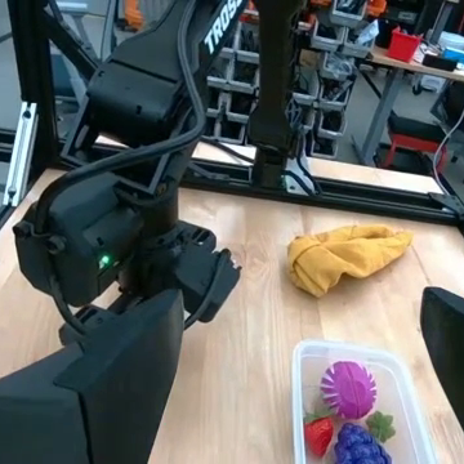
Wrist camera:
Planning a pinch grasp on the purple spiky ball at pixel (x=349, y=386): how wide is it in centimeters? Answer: 5.4 cm, roughly.
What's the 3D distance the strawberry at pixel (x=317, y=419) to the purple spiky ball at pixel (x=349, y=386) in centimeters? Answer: Somewhere around 4.4 cm.
